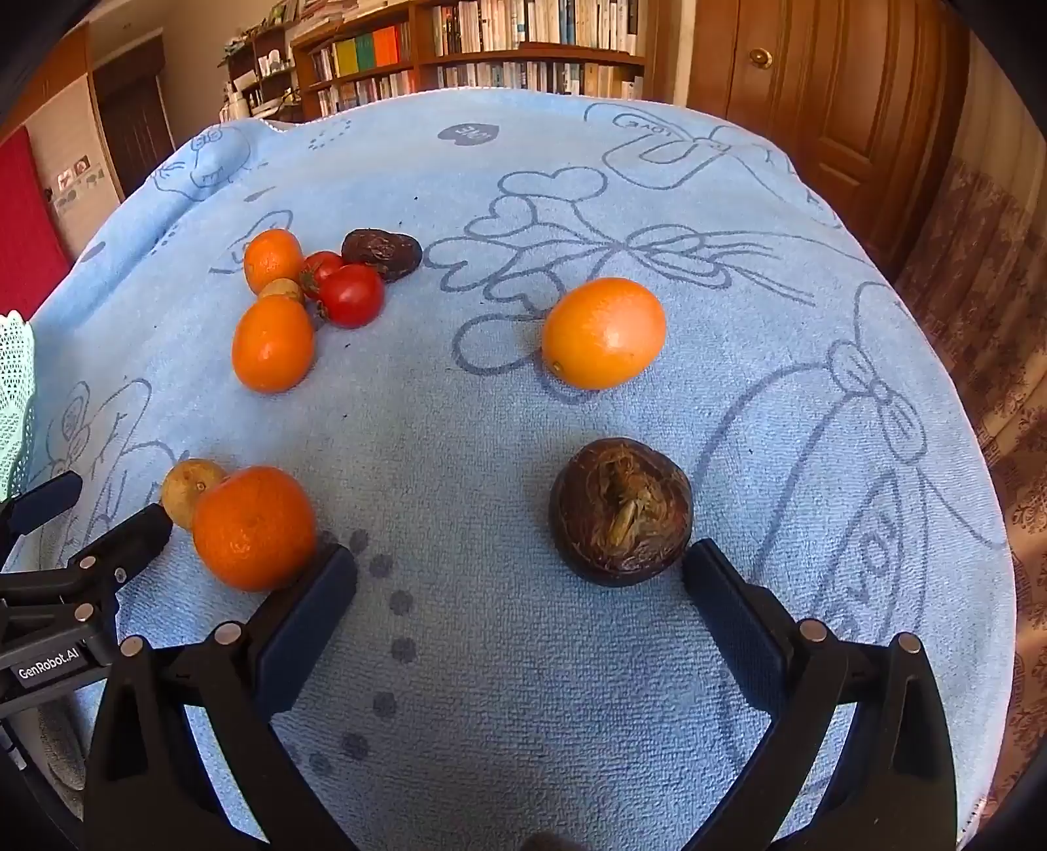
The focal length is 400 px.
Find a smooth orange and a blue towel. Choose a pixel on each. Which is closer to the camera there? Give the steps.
Smooth orange: pixel (601, 335), depth ≈ 12.1 cm
Blue towel: pixel (489, 698), depth ≈ 8.5 cm
Depths: 8.5 < 12.1
Answer: blue towel
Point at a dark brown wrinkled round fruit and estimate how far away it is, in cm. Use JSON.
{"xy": [620, 501], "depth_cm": 9.3}
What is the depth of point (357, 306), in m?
0.15
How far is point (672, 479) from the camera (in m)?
0.10
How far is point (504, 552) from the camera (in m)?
0.11
